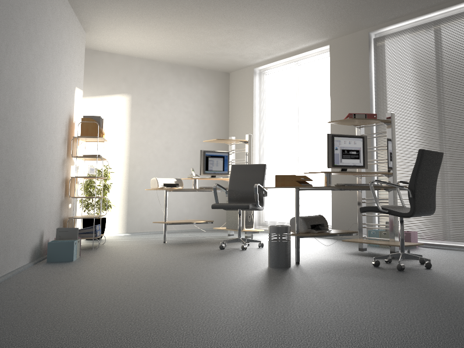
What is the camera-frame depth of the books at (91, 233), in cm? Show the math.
Opposite edges: (78, 232), (100, 232)
Real size across the view ≈ 28.6 cm
Apparent size = 100 − 78 = 22 px
Focal length ≈ 520 px
Depth = focal length × real size / apparent size = 520 × 28.6 / 22 = 676.0 cm
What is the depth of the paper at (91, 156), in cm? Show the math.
Opposite edges: (82, 156), (101, 156)
Real size across the view ≈ 24.7 cm
Apparent size = 101 − 82 = 19 px
Depth = focal length × real size / apparent size = 520 × 24.7 / 19 = 676.0 cm
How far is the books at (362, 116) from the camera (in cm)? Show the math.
Opposite edges: (346, 116), (377, 116)
Real size across the view ≈ 35.1 cm
Apparent size = 377 − 346 = 31 px
Depth = focal length × real size / apparent size = 520 × 35.1 / 31 = 588.8 cm
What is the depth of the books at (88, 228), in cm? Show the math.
Opposite edges: (79, 233), (101, 228)
Real size across the view ≈ 28.7 cm
Apparent size = √((101 − 79)² + (233 − 228)²) = 23 px
Depth = focal length × real size / apparent size = 520 × 28.7 / 23 = 648.9 cm
